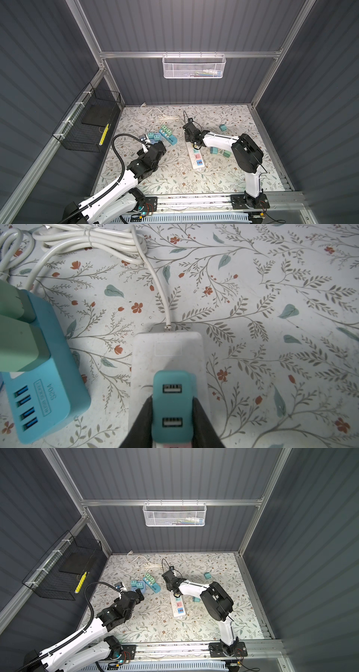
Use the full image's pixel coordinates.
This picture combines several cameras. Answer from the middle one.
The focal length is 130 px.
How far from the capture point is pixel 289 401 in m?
0.148

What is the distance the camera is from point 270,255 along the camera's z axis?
0.208 meters

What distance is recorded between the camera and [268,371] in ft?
0.515

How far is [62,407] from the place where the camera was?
0.119 m

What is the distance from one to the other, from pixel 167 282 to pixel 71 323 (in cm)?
14.7

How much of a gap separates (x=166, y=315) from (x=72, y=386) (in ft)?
0.422

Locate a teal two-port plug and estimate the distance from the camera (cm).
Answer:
(172, 406), 7.9 cm

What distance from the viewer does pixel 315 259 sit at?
0.670 feet

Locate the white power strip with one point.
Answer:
[166,352]

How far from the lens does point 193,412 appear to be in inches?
3.12

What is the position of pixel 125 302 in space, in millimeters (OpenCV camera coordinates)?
(-70, -41, 184)

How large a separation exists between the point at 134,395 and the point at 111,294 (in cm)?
13.9

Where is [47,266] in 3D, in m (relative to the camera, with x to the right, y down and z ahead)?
(-0.203, -0.101, 0.203)

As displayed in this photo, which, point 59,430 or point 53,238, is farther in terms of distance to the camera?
point 53,238

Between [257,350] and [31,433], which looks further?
[257,350]

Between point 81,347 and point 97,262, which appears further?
point 97,262

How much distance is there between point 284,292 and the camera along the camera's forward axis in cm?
18.8

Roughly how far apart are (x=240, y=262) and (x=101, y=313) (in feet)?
0.745

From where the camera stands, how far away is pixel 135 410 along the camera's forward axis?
4.71 inches
